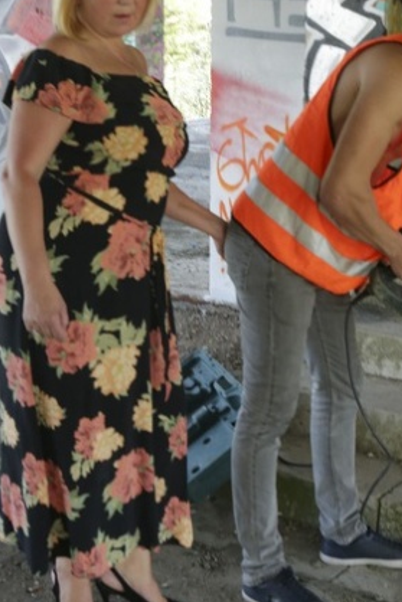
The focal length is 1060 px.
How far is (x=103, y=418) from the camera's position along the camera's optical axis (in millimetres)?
3027

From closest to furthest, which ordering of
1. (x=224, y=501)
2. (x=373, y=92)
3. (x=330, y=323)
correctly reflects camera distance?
(x=373, y=92), (x=330, y=323), (x=224, y=501)

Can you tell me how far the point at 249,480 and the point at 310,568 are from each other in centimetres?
56

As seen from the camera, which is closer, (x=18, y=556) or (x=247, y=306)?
(x=247, y=306)

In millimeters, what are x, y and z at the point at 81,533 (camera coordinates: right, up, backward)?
(-344, -669, -3075)

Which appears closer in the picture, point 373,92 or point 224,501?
point 373,92

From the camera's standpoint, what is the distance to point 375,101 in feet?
8.98

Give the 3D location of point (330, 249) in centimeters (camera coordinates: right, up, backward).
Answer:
(37, 15, -303)

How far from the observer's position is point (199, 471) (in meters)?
3.91

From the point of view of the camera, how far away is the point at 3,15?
25.4ft

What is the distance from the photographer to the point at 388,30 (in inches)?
217

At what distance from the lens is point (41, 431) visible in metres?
3.04

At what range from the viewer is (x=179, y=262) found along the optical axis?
8.26 m

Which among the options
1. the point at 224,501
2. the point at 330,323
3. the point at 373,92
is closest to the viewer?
the point at 373,92

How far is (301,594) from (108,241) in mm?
1271

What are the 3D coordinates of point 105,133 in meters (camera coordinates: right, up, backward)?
(-0.26, 0.46, -2.85)

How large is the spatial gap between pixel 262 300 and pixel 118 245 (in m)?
0.46

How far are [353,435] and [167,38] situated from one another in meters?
14.8

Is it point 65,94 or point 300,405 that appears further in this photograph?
point 300,405

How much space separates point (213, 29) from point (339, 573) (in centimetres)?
405

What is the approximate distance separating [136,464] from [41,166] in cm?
95

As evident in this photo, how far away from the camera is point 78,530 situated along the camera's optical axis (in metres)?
3.08

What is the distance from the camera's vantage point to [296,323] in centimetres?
309
